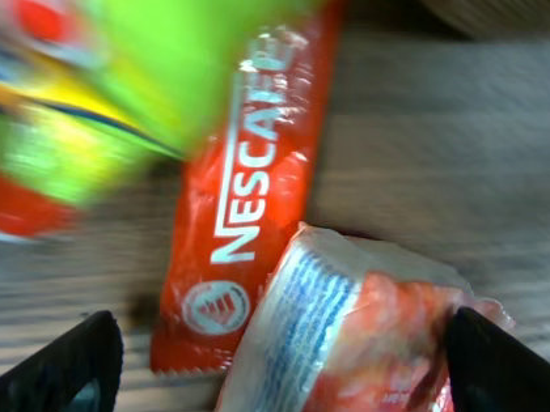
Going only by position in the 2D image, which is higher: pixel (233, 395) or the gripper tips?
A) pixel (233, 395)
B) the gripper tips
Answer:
B
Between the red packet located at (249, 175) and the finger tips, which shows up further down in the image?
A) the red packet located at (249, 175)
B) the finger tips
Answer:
B
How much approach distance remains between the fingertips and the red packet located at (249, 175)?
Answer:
0.5 inches
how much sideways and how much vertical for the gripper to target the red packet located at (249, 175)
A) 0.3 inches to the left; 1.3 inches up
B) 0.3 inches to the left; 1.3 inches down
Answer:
A
